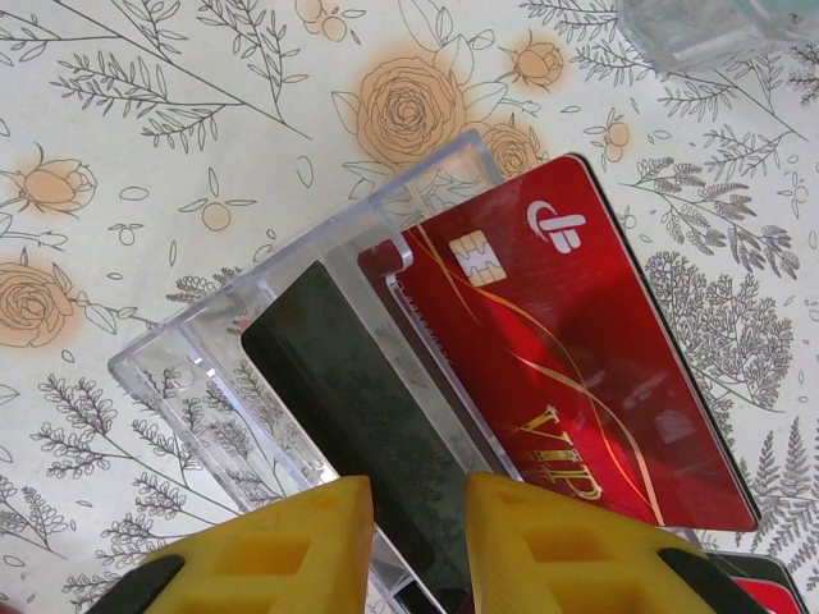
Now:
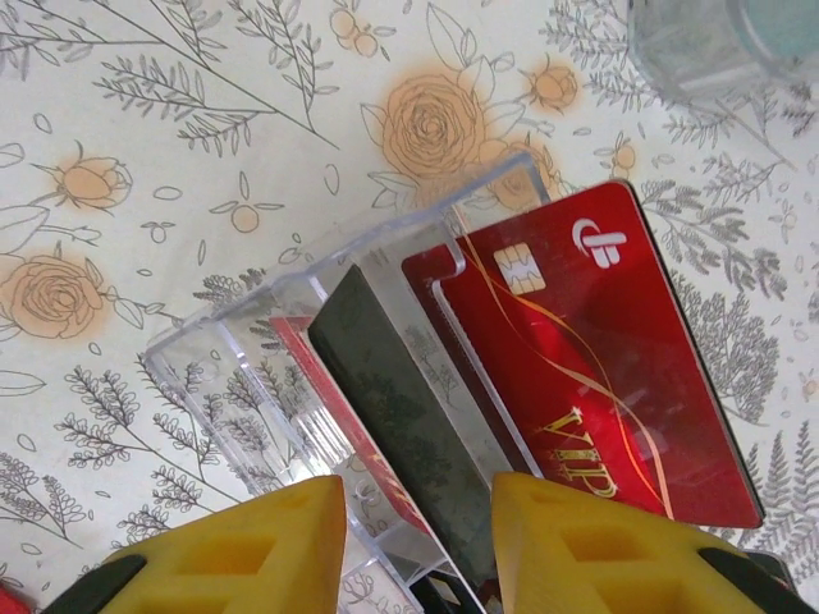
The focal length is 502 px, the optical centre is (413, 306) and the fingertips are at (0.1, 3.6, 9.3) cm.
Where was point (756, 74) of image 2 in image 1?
[753, 36]
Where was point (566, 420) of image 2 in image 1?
[542, 419]
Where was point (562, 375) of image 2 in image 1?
[534, 372]
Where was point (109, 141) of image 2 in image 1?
[70, 142]
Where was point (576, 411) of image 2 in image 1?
[551, 409]
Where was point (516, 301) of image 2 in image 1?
[477, 293]
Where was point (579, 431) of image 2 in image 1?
[556, 431]
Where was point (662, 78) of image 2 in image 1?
[655, 48]
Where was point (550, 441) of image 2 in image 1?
[529, 442]
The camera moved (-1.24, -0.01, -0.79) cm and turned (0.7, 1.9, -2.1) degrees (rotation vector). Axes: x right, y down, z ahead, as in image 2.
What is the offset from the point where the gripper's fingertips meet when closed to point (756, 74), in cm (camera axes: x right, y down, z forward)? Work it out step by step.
In image 1: (753, 36)
Lens distortion: small
With the camera's turn undone = (753, 36) rotated by (-0.7, -1.9, 2.1) degrees = (736, 62)
Parallax in x = 736 − 756 = -20 px
Pixels from centre = 736 − 413 = 323 px
Depth = (focal length × move right − pixels from centre × move ahead) ÷ parallax = (502 × (-1.24) − 323 × (-0.79)) ÷ (-20) = (-622.48 − (-255.17)) ÷ (-20) = -367.31 ÷ (-20) = 18.4 cm
Right of the camera ≈ 12.8 cm
Down from the camera ≈ -8.6 cm
Offset = (right, down, depth) − fingertips = (12.8, -8.6, 18.4) − (0.1, 3.6, 9.3) = (12.7, -12.2, 9.1) cm
Would closing now pinch that exact spot? no
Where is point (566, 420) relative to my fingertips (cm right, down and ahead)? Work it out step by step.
In image 1: (542, 419)
Lens distortion: small
With the camera's turn undone = (542, 419) rotated by (-0.7, -1.9, 2.1) degrees = (520, 429)
Parallax in x = 520 − 566 = -46 px
Pixels from centre = 520 − 413 = 107 px
Depth = (focal length × move right − pixels from centre × move ahead) ÷ parallax = (502 × (-1.24) − 107 × (-0.79)) ÷ (-46) = (-622.48 − (-84.53)) ÷ (-46) = -537.95 ÷ (-46) = 11.7 cm
Right of the camera = (x − centre x) × depth ÷ focal length = (566 − 413) × 11.7 ÷ 502 = 3.6 cm
Down from the camera = (y − centre y) × depth ÷ focal length = (420 − 306) × 11.7 ÷ 502 = 2.7 cm
Offset = (right, down, depth) − fingertips = (3.6, 2.7, 11.7) − (0.1, 3.6, 9.3) = (3.5, -0.9, 2.4) cm
Would closing now pinch that exact spot? no
